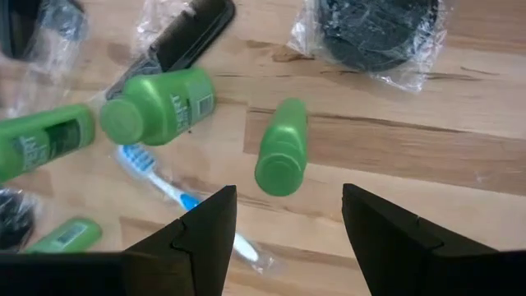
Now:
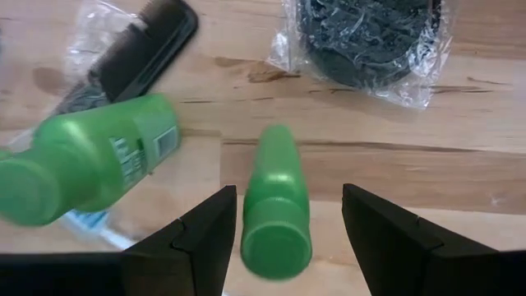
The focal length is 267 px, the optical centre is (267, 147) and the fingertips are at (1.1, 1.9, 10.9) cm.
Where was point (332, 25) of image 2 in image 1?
[342, 17]
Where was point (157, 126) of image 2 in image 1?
[200, 91]
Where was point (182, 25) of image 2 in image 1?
[222, 12]
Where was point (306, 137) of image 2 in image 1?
[317, 110]
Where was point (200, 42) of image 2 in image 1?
[235, 27]
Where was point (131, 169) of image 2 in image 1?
[181, 119]
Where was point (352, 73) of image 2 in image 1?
[357, 58]
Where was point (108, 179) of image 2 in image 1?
[168, 123]
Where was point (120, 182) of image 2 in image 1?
[175, 126]
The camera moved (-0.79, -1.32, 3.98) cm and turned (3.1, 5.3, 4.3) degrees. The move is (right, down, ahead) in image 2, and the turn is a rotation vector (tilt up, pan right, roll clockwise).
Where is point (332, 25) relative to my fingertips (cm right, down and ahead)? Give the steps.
Same point in image 1: (342, 17)
Lens distortion: small
With the camera's turn undone = (342, 17) rotated by (-3.1, -5.3, -4.3) degrees = (306, 33)
Parallax in x = 306 − 332 = -26 px
Pixels from centre = 306 − 267 = 39 px
Depth = (focal length × move right − pixels from centre × move ahead) / parallax = (267 × (-0.79) − 39 × 3.98) / (-26) = (-210.93 − 155.22) / (-26) = -366.15 / (-26) = 14.1 cm
Right of the camera ≈ 3.5 cm
Down from the camera ≈ -6.6 cm
From the fingertips = (right, down, depth) − fingertips = (3.5, -6.6, 14.1) − (1.1, 1.9, 10.9) = (2.4, -8.5, 3.2) cm
Is that point where the fingertips would close? no
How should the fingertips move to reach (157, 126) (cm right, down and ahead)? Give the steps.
Same point in image 1: (200, 91)
Lens distortion: small
With the camera's turn undone = (200, 91) rotated by (-3.1, -5.3, -4.3) degrees = (170, 111)
Parallax in y = 111 − 126 = -15 px
Pixels from centre = 111 − 147 = -36 px
Depth = (focal length × move down − pixels from centre × move ahead) / parallax = (267 × (-1.32) − (-36) × 3.98) / (-15) = (-352.44 − (-143.28)) / (-15) = -209.16 / (-15) = 13.9 cm
Right of the camera = (x − centre x) × depth / focal length = (157 − 267) × 13.9 / 267 = -5.7 cm
Down from the camera = (y − centre y) × depth / focal length = (126 − 147) × 13.9 / 267 = -1.1 cm
From the fingertips = (right, down, depth) − fingertips = (-5.7, -1.1, 13.9) − (1.1, 1.9, 10.9) = (-6.8, -3.0, 3.0) cm
Is that point where the fingertips would close? no
